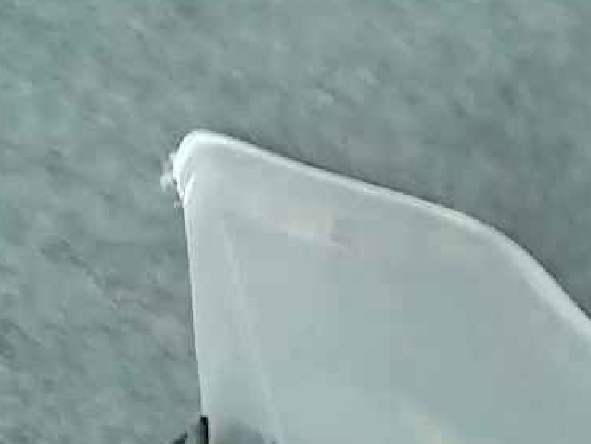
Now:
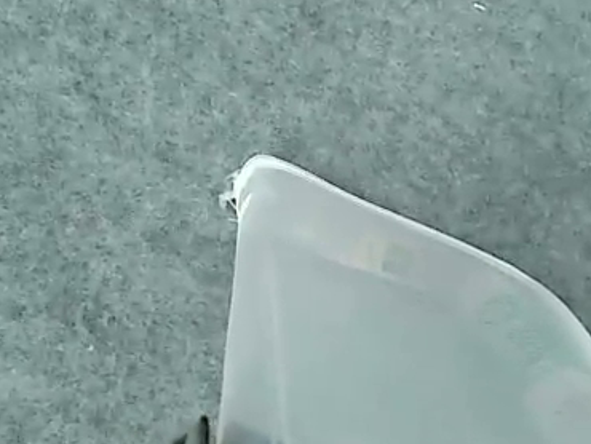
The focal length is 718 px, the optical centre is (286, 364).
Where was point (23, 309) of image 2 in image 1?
out of view
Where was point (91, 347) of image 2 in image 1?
[5, 367]
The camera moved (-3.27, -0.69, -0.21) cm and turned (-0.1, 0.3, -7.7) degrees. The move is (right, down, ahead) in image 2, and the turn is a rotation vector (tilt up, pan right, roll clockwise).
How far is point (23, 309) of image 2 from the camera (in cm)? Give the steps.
Same point in image 1: out of view, so can't triangulate
Depth ≈ 27.2 cm
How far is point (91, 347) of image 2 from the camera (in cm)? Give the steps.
Same point in image 1: (5, 367)
Lens distortion: small
With the camera's turn undone = (5, 367) rotated by (0.1, -0.3, 7.7) degrees = (3, 328)
Disparity in x = 3 − 91 = -88 px
Pixels from centre = 3 − 286 = -283 px
Depth = (focal length × move right − pixels from centre × move ahead) ÷ disparity = (718 × (-3.27) − (-283) × (-0.21)) ÷ (-88) = (-2347.86 − 59.43) ÷ (-88) = -2407.29 ÷ (-88) = 27.4 cm
